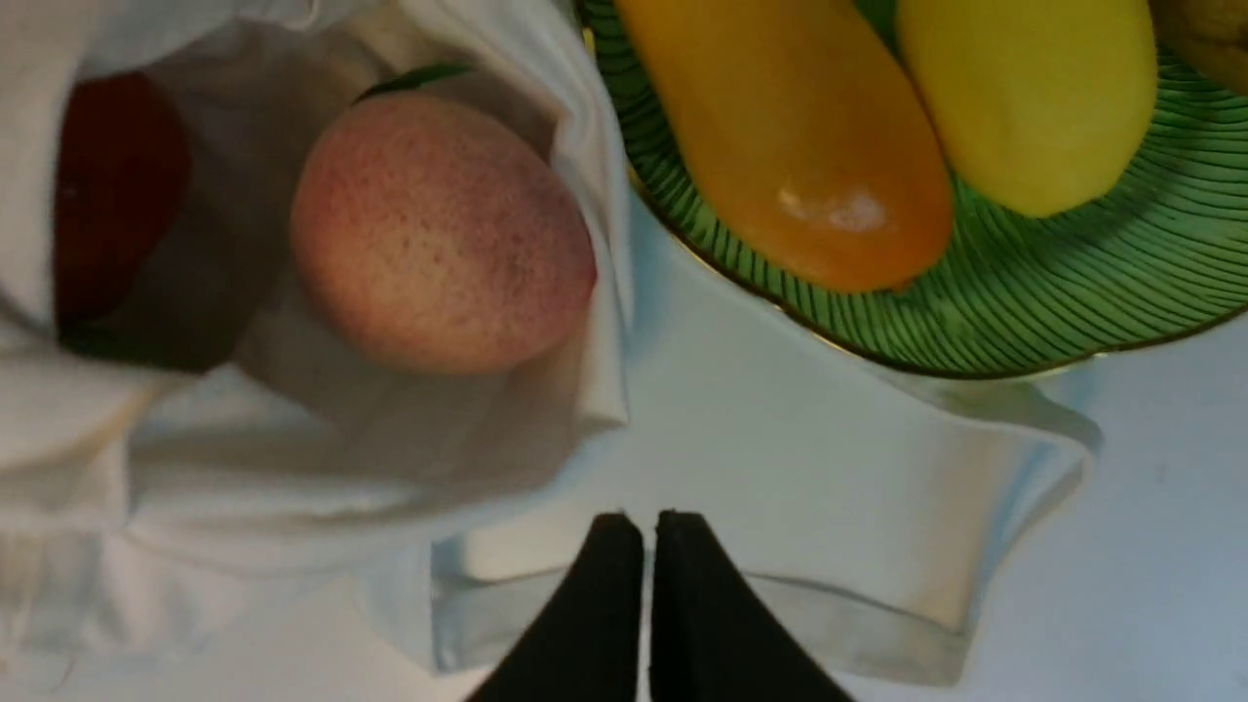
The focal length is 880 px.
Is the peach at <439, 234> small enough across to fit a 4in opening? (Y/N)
Y

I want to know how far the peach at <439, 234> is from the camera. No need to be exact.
about 21cm

